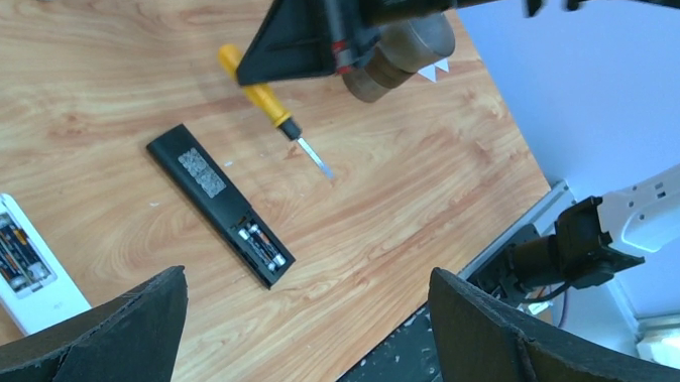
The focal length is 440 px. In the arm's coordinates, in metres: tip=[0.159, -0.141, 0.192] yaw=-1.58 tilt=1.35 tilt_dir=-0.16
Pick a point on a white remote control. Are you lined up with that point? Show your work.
White remote control: at (17, 258)
Going straight down, the gripper lands at: (145, 340)
Error right in the picture ~ -0.085 m
Error up in the picture ~ 0.037 m
Picture right, in the arm's axes = (cos(yaw), sin(yaw)) = (cos(-1.58), sin(-1.58)) = (-0.009, -1.000)
Picture up, in the arm's axes = (-sin(yaw), cos(yaw)) = (1.000, -0.009)
Move = error right * picture right + error up * picture up = -0.085 * (-0.009, -1.000) + 0.037 * (1.000, -0.009) = (0.038, 0.085) m
New position = tip + move = (0.159, -0.141) + (0.038, 0.085) = (0.197, -0.056) m
Distance to move = sqrt(0.038**2 + 0.085**2) = 0.093 m
Lined up (within 0.02 m)? 0.093 >= 0.02, so no
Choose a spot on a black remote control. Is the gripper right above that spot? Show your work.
Black remote control: at (218, 204)
Going straight down, the gripper lands at: (145, 340)
Error right in the picture ~ 0.038 m
Error up in the picture ~ 0.109 m
Picture right, in the arm's axes = (cos(yaw), sin(yaw)) = (cos(-1.58), sin(-1.58)) = (-0.009, -1.000)
Picture up, in the arm's axes = (-sin(yaw), cos(yaw)) = (1.000, -0.009)
Move = error right * picture right + error up * picture up = 0.038 * (-0.009, -1.000) + 0.109 * (1.000, -0.009) = (0.109, -0.039) m
New position = tip + move = (0.159, -0.141) + (0.109, -0.039) = (0.268, -0.180) m
Distance to move = sqrt(0.109**2 + (-0.039)**2) = 0.116 m
Lined up (within 0.02 m)? 0.116 >= 0.02, so no
